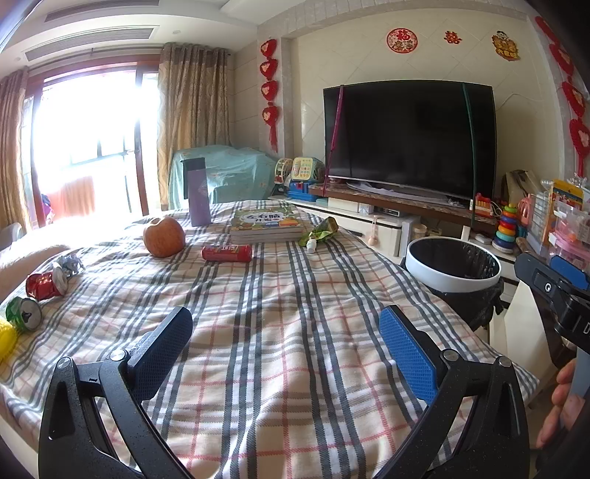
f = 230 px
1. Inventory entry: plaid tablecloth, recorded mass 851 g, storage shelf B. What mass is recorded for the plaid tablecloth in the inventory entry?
851 g
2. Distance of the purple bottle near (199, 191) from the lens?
59 centimetres
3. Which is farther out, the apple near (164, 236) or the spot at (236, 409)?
the apple near (164, 236)
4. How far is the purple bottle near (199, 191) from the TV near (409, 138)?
125 centimetres
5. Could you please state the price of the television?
The photo cannot show that.
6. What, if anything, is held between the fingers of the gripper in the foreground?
Nothing is held.
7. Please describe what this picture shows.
The picture shows a bright room in which a plaid cloth is spread with various items, with a television, a bin and red wall decorations beyond it.
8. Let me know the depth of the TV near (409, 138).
114 centimetres
